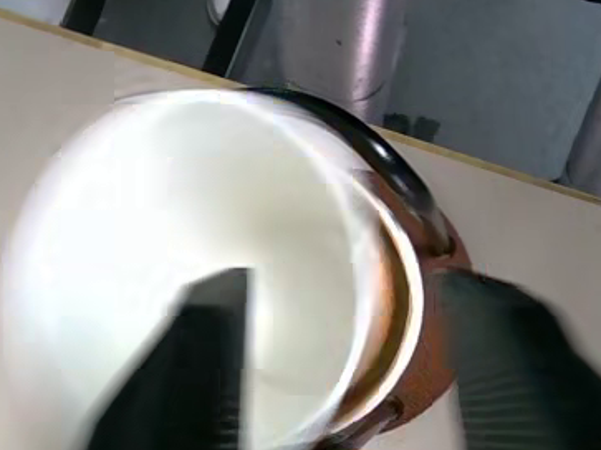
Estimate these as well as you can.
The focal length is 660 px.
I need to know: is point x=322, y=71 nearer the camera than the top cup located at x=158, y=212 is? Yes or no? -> No.
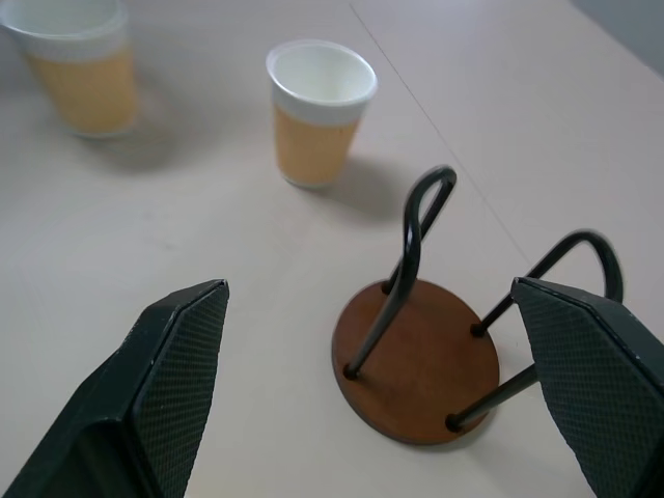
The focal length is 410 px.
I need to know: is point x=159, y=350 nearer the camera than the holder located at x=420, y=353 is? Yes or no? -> Yes.
